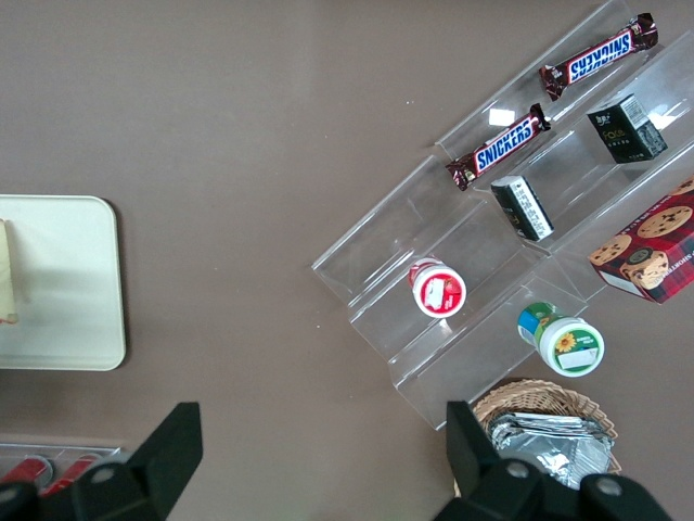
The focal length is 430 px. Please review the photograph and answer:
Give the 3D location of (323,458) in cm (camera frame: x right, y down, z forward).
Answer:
(-4.7, 31.4, 67.4)

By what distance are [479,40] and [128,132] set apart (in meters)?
0.486

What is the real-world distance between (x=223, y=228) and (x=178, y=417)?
0.513 metres

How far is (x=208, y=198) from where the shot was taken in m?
0.606

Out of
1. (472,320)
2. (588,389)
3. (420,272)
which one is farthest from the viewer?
(588,389)

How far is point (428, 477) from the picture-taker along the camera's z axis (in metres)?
0.680

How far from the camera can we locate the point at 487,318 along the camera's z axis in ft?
1.694

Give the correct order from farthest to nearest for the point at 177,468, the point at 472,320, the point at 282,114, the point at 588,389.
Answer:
1. the point at 588,389
2. the point at 282,114
3. the point at 472,320
4. the point at 177,468

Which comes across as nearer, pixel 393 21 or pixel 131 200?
pixel 393 21

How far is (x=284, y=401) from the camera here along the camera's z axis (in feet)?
2.160

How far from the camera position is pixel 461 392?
0.550 meters

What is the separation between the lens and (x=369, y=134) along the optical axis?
0.585 meters

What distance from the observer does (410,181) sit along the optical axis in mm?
591

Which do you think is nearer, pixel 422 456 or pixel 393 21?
pixel 393 21

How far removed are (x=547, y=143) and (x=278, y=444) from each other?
583 millimetres

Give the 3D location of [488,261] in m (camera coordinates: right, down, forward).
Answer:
(0.191, 0.005, 0.611)

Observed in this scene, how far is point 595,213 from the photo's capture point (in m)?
0.505

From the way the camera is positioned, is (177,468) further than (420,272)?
No

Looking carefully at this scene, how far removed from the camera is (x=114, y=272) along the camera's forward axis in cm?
62.8

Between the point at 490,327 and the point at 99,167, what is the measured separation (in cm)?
56.7

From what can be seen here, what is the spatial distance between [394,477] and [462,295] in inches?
16.13

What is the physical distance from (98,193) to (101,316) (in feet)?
0.591

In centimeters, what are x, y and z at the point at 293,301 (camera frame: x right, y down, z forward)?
(-8.8, 6.4, 62.9)
